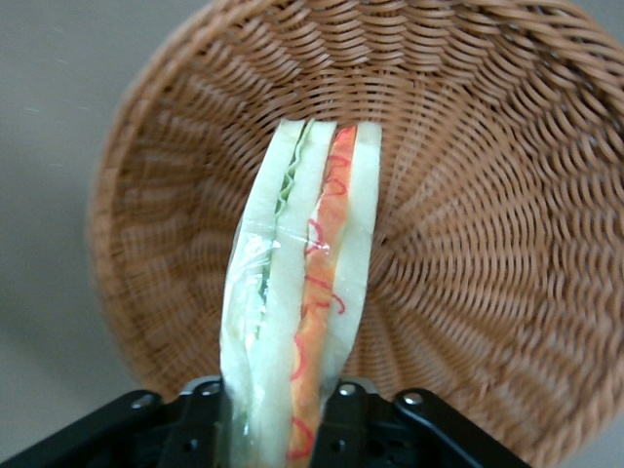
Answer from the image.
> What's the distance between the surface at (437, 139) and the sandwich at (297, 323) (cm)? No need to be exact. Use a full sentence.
The distance from the surface at (437, 139) to the sandwich at (297, 323) is 14 cm.
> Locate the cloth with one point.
This photo doesn't show any cloth.
